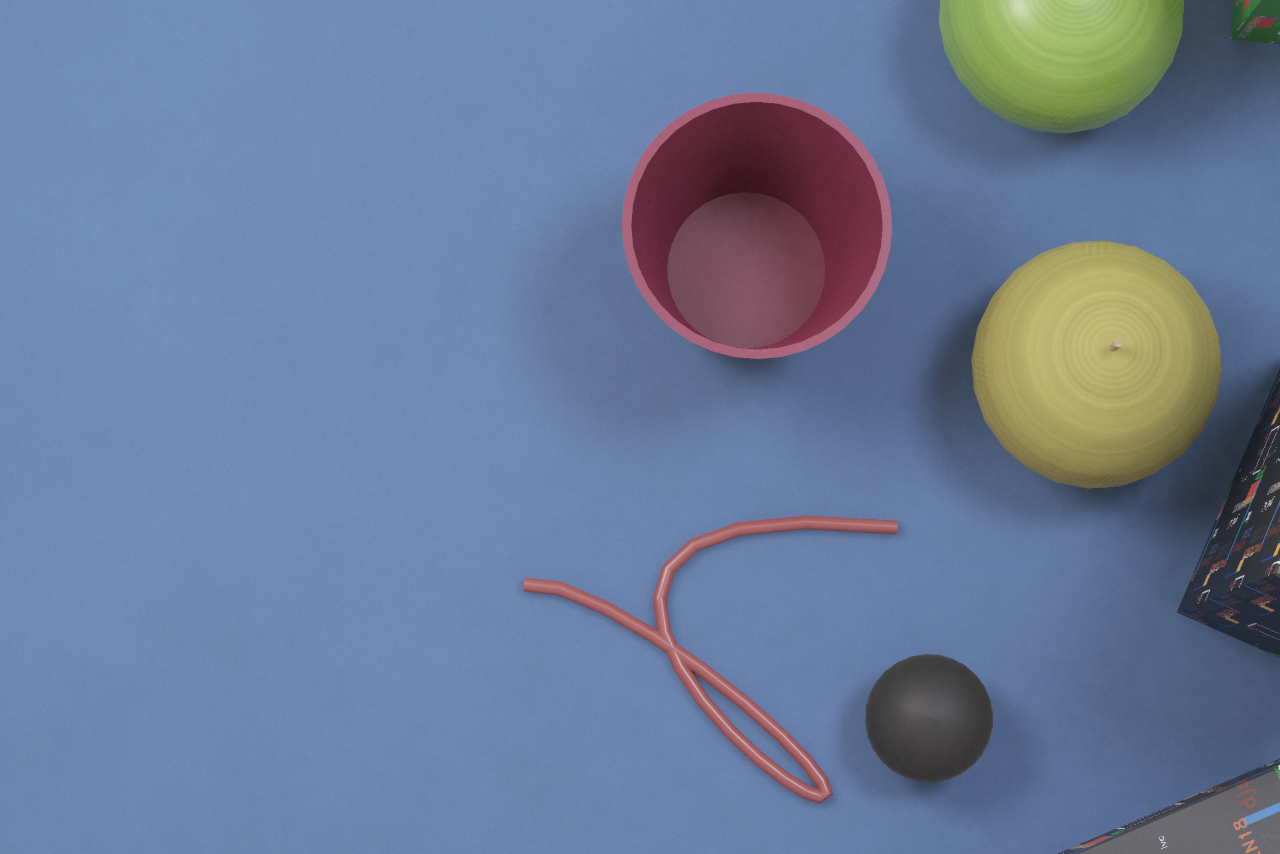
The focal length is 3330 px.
The ball located at (929, 718) and the cup located at (756, 225): distance? Tell me briefly.
Answer: approx 184 mm
Give the depth of the ball located at (929, 718) relative to the camera. Tell me briefly.
Answer: Roughly 1093 mm from the viewpoint.
Give the depth of the cup located at (756, 225) relative to the camera. Tell me briefly.
Answer: The camera is 1152 mm from the cup located at (756, 225).
